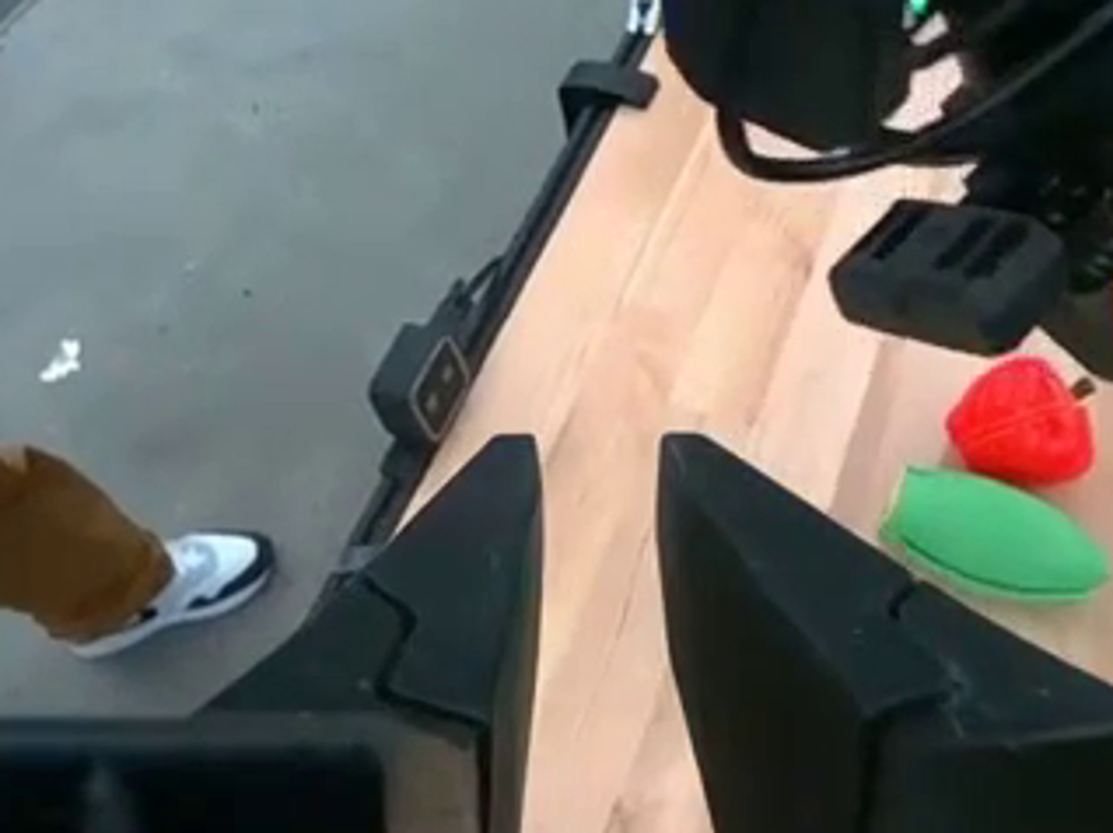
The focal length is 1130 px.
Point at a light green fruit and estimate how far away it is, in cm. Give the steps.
Pixel: (978, 533)
Edges: (902, 498), (1100, 586)
Size in the image = sqrt((1100 - 902)^2 + (586 - 498)^2) = 217 px
Physical size: about 8.6 cm
Distance from the camera = focal length * physical size / size in the image = 1130 * 8.6 / 217 = 44.8 cm
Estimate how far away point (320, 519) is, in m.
1.61
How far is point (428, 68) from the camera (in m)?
2.18
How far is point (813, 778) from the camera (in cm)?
6.8
